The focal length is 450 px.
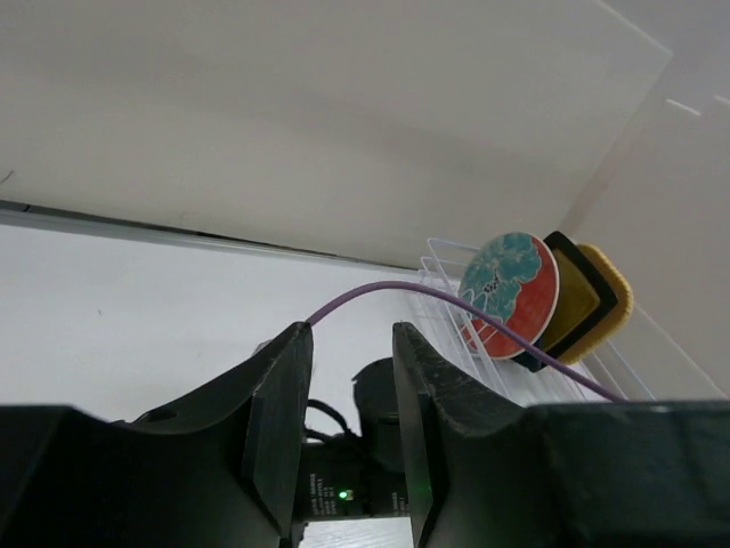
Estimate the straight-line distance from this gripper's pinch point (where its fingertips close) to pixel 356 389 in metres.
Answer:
0.150

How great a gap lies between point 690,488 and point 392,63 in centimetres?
70.9

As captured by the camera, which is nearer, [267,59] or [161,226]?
[267,59]

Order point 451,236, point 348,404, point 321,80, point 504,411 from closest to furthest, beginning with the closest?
point 504,411 → point 348,404 → point 321,80 → point 451,236

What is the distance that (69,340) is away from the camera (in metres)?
0.502

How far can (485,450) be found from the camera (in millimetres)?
45

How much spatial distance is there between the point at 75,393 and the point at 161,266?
230 mm

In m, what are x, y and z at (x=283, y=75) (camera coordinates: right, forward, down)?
(-0.119, 0.619, -0.285)

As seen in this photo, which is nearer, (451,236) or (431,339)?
(431,339)

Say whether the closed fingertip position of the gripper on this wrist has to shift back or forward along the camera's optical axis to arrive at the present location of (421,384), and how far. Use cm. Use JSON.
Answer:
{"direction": "back", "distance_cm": 5.9}

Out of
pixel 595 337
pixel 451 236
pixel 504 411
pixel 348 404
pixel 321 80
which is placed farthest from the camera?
pixel 451 236

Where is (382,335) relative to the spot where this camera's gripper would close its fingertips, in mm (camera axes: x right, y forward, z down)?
(29, 578, 72)

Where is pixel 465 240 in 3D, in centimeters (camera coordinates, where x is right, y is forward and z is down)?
(21.0, 96.4, -8.7)

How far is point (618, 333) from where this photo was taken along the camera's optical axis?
90.4cm

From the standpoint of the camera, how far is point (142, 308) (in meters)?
0.575

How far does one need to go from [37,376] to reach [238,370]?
48.4cm

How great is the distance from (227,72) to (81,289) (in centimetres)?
34.0

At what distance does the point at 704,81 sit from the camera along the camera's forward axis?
30.96 inches

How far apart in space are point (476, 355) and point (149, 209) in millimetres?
590

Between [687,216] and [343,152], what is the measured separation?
0.630 m

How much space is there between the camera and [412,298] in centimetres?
84.0

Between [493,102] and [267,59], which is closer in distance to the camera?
[267,59]

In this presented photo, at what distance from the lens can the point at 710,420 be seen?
0.033 meters

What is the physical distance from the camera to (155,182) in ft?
2.180

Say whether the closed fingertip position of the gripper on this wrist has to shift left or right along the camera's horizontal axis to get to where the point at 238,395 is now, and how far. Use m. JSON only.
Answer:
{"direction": "left", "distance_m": 0.019}

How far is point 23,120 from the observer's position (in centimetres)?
55.8

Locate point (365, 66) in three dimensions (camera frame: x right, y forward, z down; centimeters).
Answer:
(-0.4, 64.6, -31.1)
